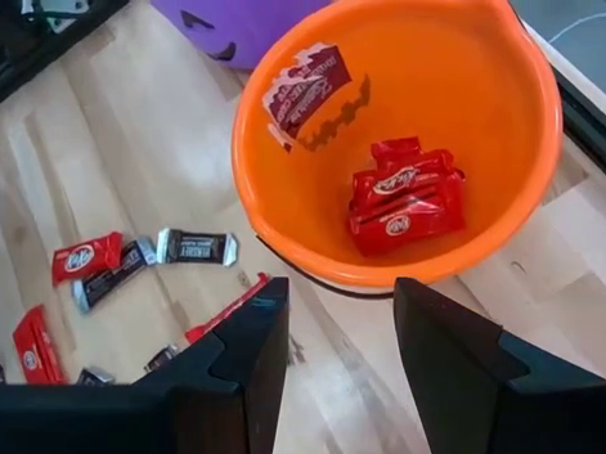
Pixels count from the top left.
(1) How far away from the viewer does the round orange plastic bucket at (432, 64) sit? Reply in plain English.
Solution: The camera sees the round orange plastic bucket at (432, 64) at a depth of 26.1 centimeters.
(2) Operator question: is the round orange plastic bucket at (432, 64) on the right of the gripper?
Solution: yes
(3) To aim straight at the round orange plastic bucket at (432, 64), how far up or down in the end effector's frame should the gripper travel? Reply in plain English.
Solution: In the gripper frame, the round orange plastic bucket at (432, 64)'s up/down displacement from the approach line is 6.0 centimeters up.
